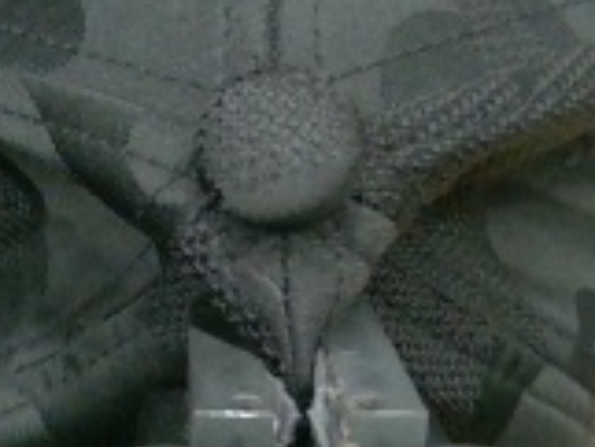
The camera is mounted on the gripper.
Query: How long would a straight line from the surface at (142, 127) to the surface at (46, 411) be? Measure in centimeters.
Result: 4.2 cm
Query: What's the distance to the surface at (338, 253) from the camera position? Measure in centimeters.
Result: 9.6 cm
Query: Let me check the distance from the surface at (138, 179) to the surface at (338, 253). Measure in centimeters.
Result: 2.6 cm
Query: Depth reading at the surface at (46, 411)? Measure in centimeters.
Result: 10.8 cm
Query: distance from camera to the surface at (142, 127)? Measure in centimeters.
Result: 10.3 cm
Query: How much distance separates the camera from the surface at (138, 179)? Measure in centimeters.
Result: 9.9 cm
